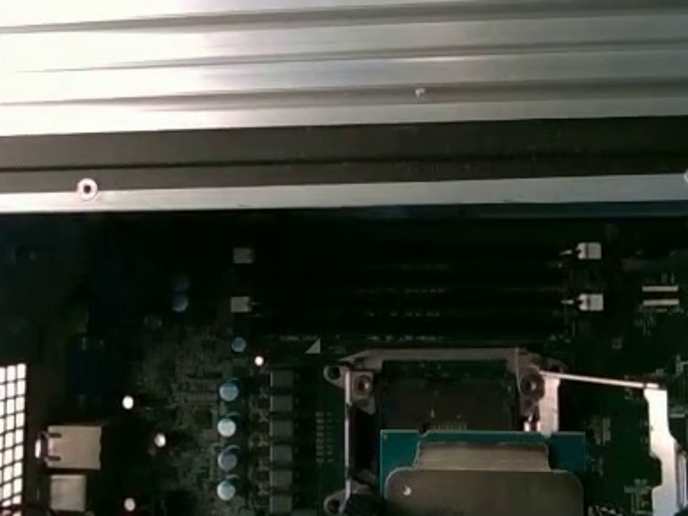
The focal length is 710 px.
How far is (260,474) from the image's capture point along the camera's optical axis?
309 mm

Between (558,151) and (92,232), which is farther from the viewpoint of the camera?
(92,232)

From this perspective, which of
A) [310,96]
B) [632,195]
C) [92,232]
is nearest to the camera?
[632,195]

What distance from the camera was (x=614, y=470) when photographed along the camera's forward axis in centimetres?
28.7

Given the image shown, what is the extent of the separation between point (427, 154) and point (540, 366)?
0.533ft

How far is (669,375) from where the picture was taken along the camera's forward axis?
28.5cm

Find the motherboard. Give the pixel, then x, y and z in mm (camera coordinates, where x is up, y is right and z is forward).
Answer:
(188, 382), at (-54, -67, 317)

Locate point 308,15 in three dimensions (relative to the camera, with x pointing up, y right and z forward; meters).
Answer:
(0.118, -0.017, 0.335)

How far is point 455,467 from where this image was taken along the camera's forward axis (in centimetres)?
15.6

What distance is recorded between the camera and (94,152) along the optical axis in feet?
0.547

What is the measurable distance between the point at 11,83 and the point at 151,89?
7.3 centimetres

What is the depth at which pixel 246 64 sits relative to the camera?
33.9 cm

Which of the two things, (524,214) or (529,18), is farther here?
(529,18)

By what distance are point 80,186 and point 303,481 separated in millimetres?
183

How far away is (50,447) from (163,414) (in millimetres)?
46

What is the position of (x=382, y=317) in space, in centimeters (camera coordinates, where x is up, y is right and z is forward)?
(-2.5, 1.7, 30.3)

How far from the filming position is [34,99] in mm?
354

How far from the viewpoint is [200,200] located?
0.532ft
